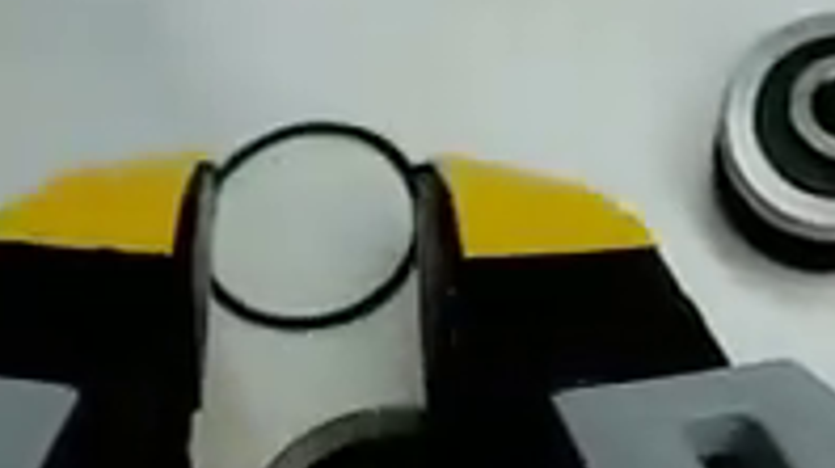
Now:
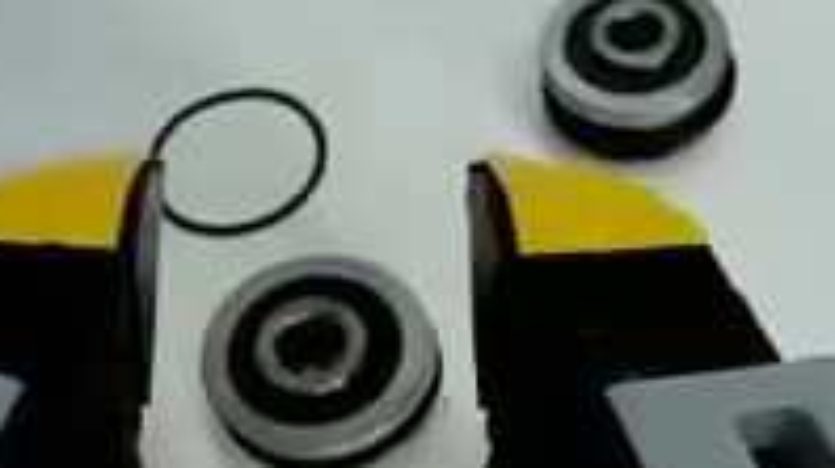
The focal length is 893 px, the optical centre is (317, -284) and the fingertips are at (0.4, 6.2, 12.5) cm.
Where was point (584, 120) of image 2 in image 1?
[767, 222]
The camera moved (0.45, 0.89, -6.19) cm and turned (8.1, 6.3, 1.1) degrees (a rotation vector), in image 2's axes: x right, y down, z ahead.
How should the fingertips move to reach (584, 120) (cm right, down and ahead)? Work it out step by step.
Match in image 1: (767, 222)
Lens distortion: too large to triangulate
Depth by eye ≈ 16.5 cm
Right of the camera ≈ 5.5 cm
Down from the camera ≈ 8.3 cm
From the fingertips = (right, down, depth) − fingertips = (5.5, 8.3, 16.5) − (0.4, 6.2, 12.5) = (5.1, 2.1, 4.0) cm
If I closed now, would that point be between the fingertips? no
